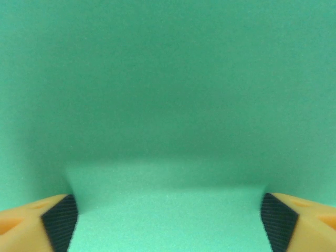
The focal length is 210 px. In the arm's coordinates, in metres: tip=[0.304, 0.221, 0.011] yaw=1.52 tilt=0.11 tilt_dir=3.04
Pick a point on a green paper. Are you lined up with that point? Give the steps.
Green paper: pixel (168, 95)
Spot straight below the gripper: (168, 203)
Offset right in the picture ≈ 0.001 m
Offset up in the picture ≈ 0.049 m
Picture right, in the arm's axes = (cos(yaw), sin(yaw)) = (cos(1.52), sin(1.52)) = (0.051, 0.999)
Picture up, in the arm's axes = (-sin(yaw), cos(yaw)) = (-0.999, 0.051)
Move = offset right × picture right + offset up × picture up = 0.001 × (0.051, 0.999) + 0.049 × (-0.999, 0.051) = (-0.049, 0.003) m
New position = tip + move = (0.304, 0.221) + (-0.049, 0.003) = (0.255, 0.224) m
Distance to move = √((-0.049)² + 0.003²) = 0.049 m
Lined up (within 0.02 m)? 0.049 ≥ 0.02, so no
